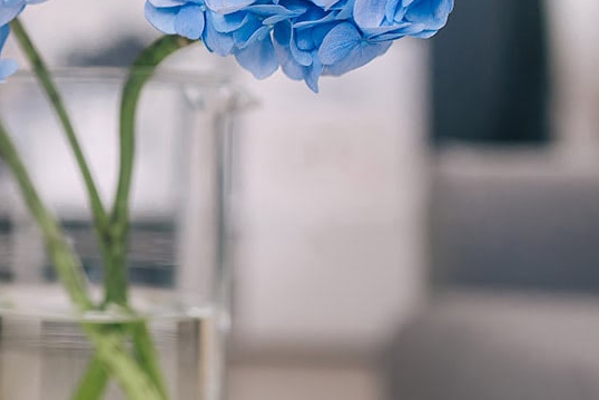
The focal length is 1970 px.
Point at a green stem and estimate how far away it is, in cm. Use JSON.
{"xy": [127, 159], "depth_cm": 70.0}
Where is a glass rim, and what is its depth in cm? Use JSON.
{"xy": [125, 71], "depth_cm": 71.0}
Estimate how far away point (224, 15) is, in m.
0.624
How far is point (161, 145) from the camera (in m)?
0.708
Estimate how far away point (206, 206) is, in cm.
71.5
